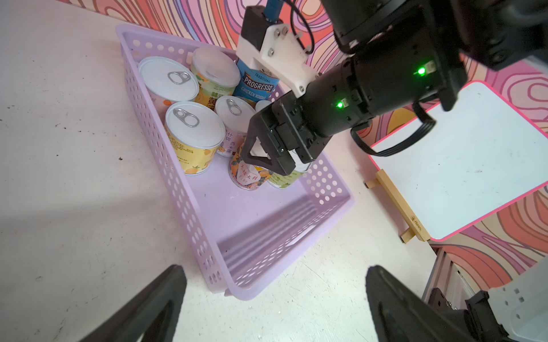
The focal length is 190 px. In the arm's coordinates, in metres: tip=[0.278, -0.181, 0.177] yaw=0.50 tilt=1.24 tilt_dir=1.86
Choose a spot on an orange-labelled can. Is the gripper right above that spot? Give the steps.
Orange-labelled can: pixel (249, 177)
Going straight down, the gripper lands at: (193, 310)
Error right in the image: about 0.032 m
Error up in the image: about 0.153 m
Image right, in the arm's axes = (cos(yaw), sin(yaw)) = (cos(0.50), sin(0.50)) = (0.878, 0.479)
Image up, in the arm's axes = (-sin(yaw), cos(yaw)) = (-0.479, 0.878)
Move = error right * image right + error up * image up = 0.032 * (0.878, 0.479) + 0.153 * (-0.479, 0.878) = (-0.045, 0.150) m
Target = tip + move = (0.278, -0.181) + (-0.045, 0.150) = (0.233, -0.031) m
Length of the move = sqrt((-0.045)^2 + 0.150^2) = 0.157 m
Lined up (within 0.02 m)? 0.157 >= 0.02, so no
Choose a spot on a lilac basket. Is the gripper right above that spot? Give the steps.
Lilac basket: pixel (252, 225)
Going straight down, the gripper lands at: (193, 310)
Error right in the image: about 0.059 m
Error up in the image: about 0.101 m
Image right, in the arm's axes = (cos(yaw), sin(yaw)) = (cos(0.50), sin(0.50)) = (0.878, 0.479)
Image up, in the arm's axes = (-sin(yaw), cos(yaw)) = (-0.479, 0.878)
Move = error right * image right + error up * image up = 0.059 * (0.878, 0.479) + 0.101 * (-0.479, 0.878) = (0.003, 0.117) m
Target = tip + move = (0.278, -0.181) + (0.003, 0.117) = (0.281, -0.064) m
Length of the move = sqrt(0.003^2 + 0.117^2) = 0.117 m
Lined up (within 0.02 m)? 0.117 >= 0.02, so no
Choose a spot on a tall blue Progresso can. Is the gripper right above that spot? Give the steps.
Tall blue Progresso can: pixel (257, 83)
Going straight down, the gripper lands at: (193, 310)
Error right in the image: about 0.004 m
Error up in the image: about 0.293 m
Image right, in the arm's axes = (cos(yaw), sin(yaw)) = (cos(0.50), sin(0.50)) = (0.878, 0.479)
Image up, in the arm's axes = (-sin(yaw), cos(yaw)) = (-0.479, 0.878)
Move = error right * image right + error up * image up = 0.004 * (0.878, 0.479) + 0.293 * (-0.479, 0.878) = (-0.137, 0.259) m
Target = tip + move = (0.278, -0.181) + (-0.137, 0.259) = (0.141, 0.078) m
Length of the move = sqrt((-0.137)^2 + 0.259^2) = 0.293 m
Lined up (within 0.02 m)? 0.293 >= 0.02, so no
